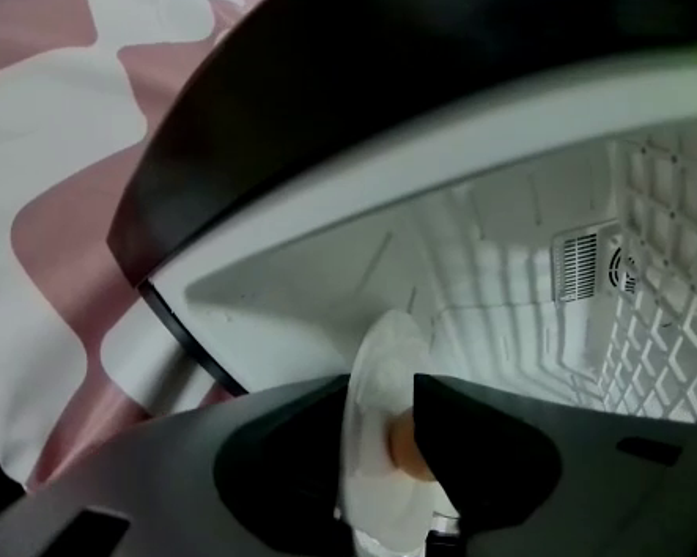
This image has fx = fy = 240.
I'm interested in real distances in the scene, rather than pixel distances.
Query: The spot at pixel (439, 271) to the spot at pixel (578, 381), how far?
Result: Around 27.0cm.
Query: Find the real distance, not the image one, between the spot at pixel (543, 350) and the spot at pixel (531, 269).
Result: 14.3cm or so.
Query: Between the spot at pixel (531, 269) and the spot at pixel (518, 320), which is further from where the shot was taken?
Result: Farther: the spot at pixel (518, 320)
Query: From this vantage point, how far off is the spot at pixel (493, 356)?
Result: It's about 29.7cm away.
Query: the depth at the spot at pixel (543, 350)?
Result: Around 26.0cm.
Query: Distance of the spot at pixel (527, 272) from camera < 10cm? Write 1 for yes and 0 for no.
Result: 0
